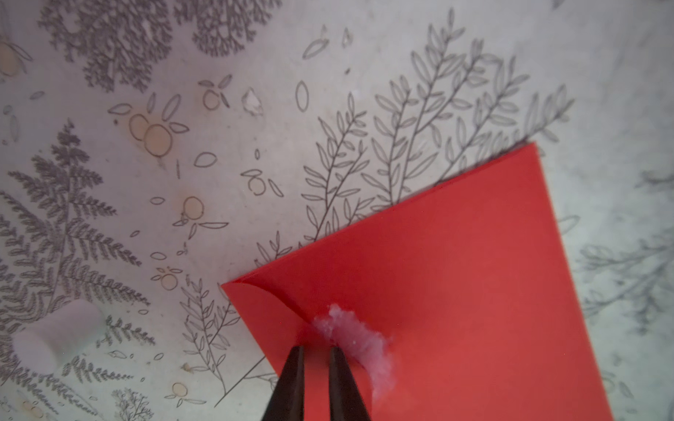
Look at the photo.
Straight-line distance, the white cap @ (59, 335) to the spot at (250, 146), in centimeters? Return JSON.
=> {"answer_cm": 10}
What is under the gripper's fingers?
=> A red sheet is under the gripper's fingers.
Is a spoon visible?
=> No, no spoon
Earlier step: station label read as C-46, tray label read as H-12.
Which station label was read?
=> C-46
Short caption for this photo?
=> Gripper above a red folded sheet
